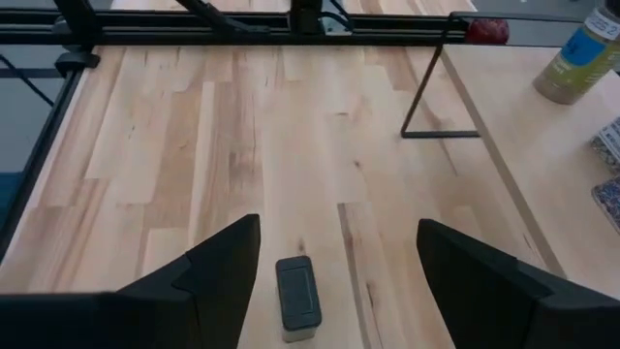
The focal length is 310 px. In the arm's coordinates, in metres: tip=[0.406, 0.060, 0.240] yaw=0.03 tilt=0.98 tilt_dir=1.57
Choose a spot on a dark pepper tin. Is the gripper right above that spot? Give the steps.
Dark pepper tin: at (297, 295)
Where the gripper would land: (314, 324)
Offset right in the picture ≈ -0.013 m
Offset up in the picture ≈ 0.021 m
Picture right, in the arm's axes = (cos(yaw), sin(yaw)) = (cos(0.03), sin(0.03)) = (1.000, 0.030)
Picture up, in the arm's axes = (-sin(yaw), cos(yaw)) = (-0.030, 1.000)
Move = offset right × picture right + offset up × picture up = -0.013 × (1.000, 0.030) + 0.021 × (-0.030, 1.000) = (-0.014, 0.021) m
New position = tip + move = (0.406, 0.060) + (-0.014, 0.021) = (0.392, 0.081) m
Distance to move = √((-0.014)² + 0.021²) = 0.025 m
Lined up (within 0.02 m)? 0.025 ≥ 0.02, so no
